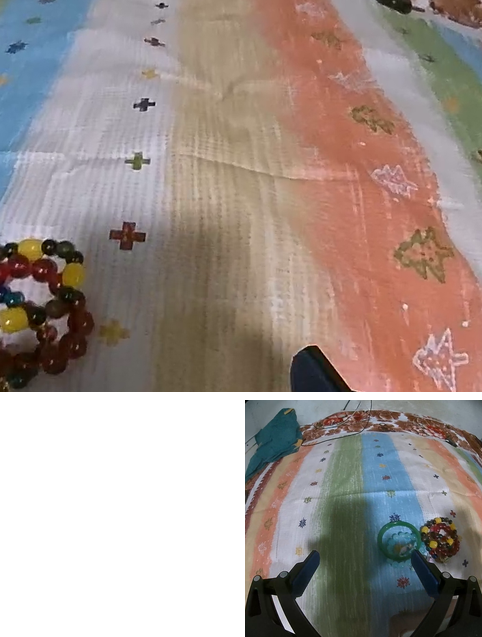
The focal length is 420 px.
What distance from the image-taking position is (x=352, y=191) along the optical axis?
28.5 centimetres

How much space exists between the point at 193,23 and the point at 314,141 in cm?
21.0

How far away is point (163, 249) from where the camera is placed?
0.747 feet

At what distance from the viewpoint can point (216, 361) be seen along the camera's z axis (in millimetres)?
192

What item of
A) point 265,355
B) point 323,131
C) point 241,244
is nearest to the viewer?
point 265,355

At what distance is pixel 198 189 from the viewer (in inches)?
10.23

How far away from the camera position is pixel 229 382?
0.611 ft

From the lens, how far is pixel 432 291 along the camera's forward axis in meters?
0.244

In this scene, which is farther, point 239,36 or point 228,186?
point 239,36

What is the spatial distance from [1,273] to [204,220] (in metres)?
0.119

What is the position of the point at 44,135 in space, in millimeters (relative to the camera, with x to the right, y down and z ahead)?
(-138, -46, 276)

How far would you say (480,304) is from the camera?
0.808 feet

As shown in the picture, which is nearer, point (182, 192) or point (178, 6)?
point (182, 192)

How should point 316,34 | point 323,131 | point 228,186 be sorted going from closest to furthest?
point 228,186, point 323,131, point 316,34

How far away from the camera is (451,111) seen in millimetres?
411

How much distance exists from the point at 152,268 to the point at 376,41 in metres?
0.407

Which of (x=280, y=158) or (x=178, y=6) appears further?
(x=178, y=6)

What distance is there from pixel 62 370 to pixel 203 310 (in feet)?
0.251

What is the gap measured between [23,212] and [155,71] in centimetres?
17.8

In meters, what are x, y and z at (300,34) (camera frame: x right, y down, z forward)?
(0.074, -0.180, 0.446)

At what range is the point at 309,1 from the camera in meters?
0.524

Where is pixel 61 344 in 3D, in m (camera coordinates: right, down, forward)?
(-0.082, 0.070, 0.176)

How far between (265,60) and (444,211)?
0.690 ft
